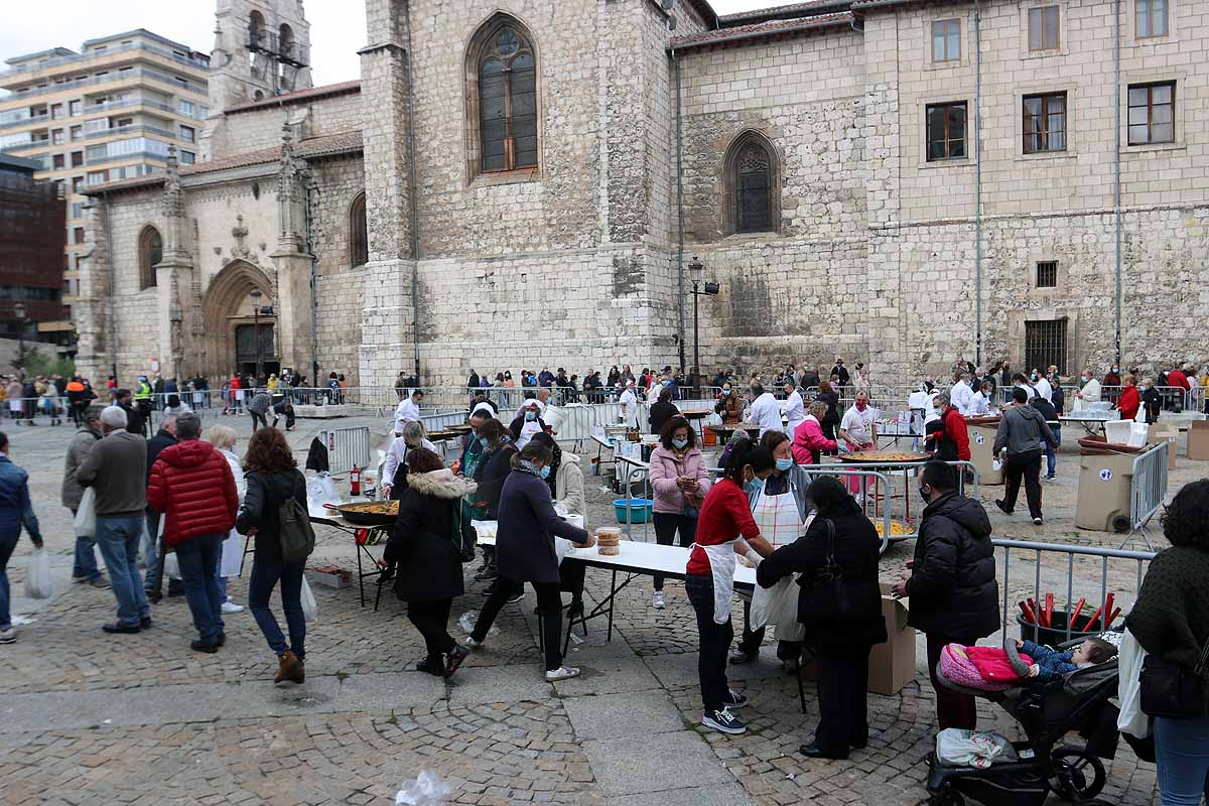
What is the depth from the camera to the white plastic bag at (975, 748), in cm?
403.9
